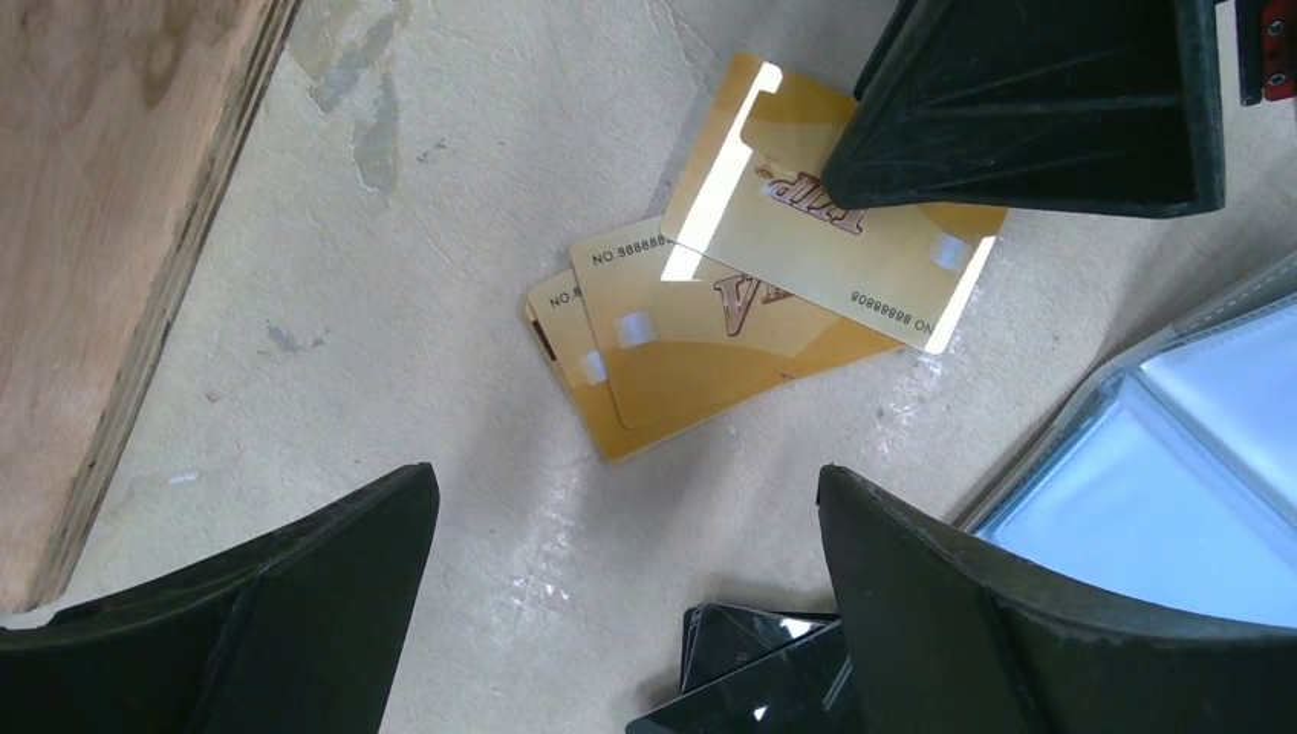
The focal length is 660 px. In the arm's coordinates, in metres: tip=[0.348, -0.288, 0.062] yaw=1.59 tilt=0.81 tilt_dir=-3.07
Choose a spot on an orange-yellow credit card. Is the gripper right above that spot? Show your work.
Orange-yellow credit card: pixel (880, 263)
Spot straight below the gripper: (638, 450)
Gap right in the picture: about 0.068 m
Gap up in the picture: about 0.055 m
Picture right, in the arm's axes = (cos(yaw), sin(yaw)) = (cos(1.59), sin(1.59)) = (-0.019, 1.000)
Picture up, in the arm's axes = (-sin(yaw), cos(yaw)) = (-1.000, -0.019)
Move = gap right * picture right + gap up * picture up = 0.068 * (-0.019, 1.000) + 0.055 * (-1.000, -0.019) = (-0.056, 0.067) m
New position = tip + move = (0.348, -0.288) + (-0.056, 0.067) = (0.292, -0.221) m
Distance to move = sqrt((-0.056)^2 + 0.067^2) = 0.087 m
Lined up (within 0.02 m)? 0.087 >= 0.02, so no
